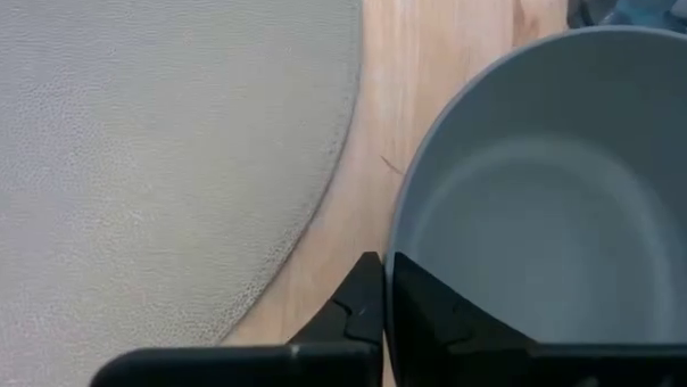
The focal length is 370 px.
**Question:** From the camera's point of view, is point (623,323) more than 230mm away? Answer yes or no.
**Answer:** no

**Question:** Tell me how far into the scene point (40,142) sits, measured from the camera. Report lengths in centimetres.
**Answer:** The depth is 14cm.

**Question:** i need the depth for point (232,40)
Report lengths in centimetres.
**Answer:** Looks like 16cm.

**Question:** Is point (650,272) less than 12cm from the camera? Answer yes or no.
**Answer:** no

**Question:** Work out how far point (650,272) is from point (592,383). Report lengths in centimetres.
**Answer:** Around 15cm, point to point.

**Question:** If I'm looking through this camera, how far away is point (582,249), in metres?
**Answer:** It's 0.15m away.

